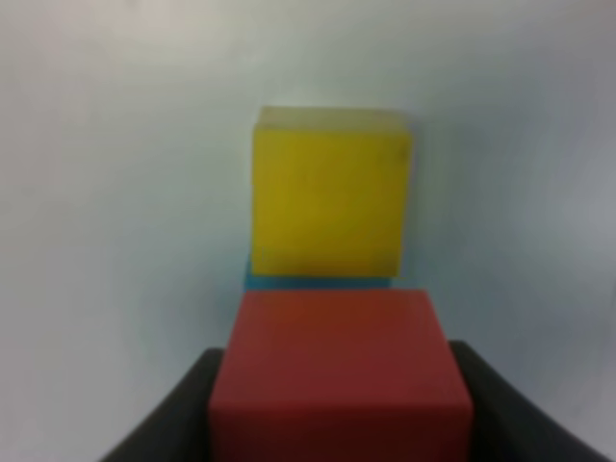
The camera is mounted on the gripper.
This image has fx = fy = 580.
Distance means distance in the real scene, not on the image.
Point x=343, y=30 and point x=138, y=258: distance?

about 10.0 centimeters

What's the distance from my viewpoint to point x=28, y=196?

about 18.9 centimeters

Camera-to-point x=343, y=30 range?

about 17.8 centimeters

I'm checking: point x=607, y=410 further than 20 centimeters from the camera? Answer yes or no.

no

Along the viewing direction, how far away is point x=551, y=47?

about 18.3 centimeters

